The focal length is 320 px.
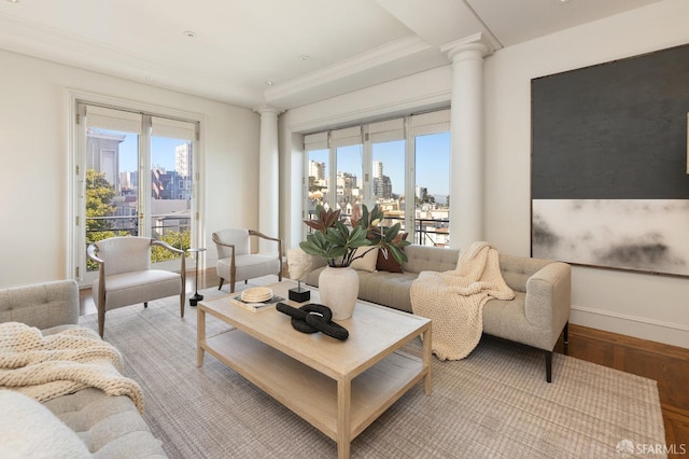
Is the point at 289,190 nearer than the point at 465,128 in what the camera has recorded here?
No

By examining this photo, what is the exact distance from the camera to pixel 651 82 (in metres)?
2.64

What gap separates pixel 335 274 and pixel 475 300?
1.11m

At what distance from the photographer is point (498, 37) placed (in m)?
3.20

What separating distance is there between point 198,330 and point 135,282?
1.05 m

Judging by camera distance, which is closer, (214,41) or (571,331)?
(571,331)

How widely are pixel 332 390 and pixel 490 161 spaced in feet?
9.64

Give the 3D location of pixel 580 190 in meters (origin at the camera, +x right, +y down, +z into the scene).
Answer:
(2.17, -0.36, 2.97)

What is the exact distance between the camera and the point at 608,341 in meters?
2.73

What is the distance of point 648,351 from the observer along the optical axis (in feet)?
8.32

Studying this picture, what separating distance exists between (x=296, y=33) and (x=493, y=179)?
264 centimetres

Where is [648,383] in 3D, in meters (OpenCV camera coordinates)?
(1.93, 0.97, 2.06)

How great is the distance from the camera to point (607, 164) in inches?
112

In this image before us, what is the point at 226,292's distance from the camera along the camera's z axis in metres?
3.93

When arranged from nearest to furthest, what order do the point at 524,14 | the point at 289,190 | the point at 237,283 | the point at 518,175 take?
the point at 524,14 → the point at 518,175 → the point at 237,283 → the point at 289,190

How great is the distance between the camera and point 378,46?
148 inches

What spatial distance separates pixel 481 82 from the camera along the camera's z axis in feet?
11.2

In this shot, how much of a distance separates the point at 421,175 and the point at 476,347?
2.54 m

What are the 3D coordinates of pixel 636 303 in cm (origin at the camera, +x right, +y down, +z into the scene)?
(251, 63, 278)

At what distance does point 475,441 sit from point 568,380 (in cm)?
98

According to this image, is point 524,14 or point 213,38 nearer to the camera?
point 524,14

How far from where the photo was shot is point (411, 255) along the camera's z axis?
11.3 feet

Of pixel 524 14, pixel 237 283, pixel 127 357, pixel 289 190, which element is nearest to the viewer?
pixel 127 357
